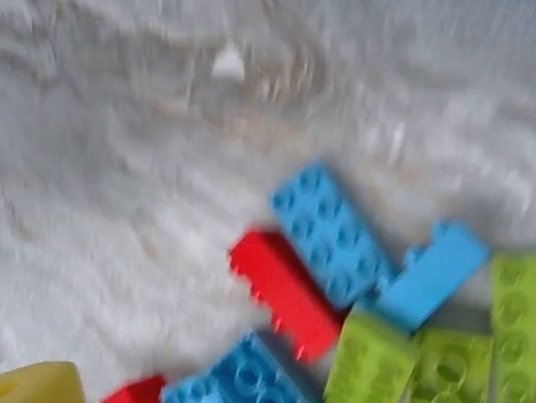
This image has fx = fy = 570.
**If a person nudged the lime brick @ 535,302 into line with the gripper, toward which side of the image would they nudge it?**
Left.

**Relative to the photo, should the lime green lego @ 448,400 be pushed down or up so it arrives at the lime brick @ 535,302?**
Up.

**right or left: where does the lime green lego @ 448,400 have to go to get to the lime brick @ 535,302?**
Right.

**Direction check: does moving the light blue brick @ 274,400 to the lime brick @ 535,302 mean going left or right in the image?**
Right.

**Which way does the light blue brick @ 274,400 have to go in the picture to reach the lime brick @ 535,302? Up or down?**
Up.

